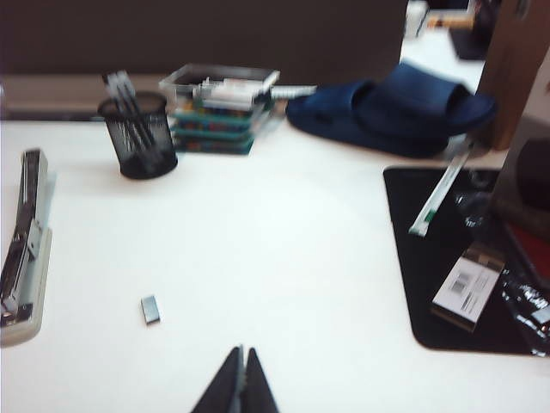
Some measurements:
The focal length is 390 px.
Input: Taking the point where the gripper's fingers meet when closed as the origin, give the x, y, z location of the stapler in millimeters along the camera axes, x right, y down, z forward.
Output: (-260, 5, 319)
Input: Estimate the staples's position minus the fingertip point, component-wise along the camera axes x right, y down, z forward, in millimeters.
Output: (-115, 61, 279)
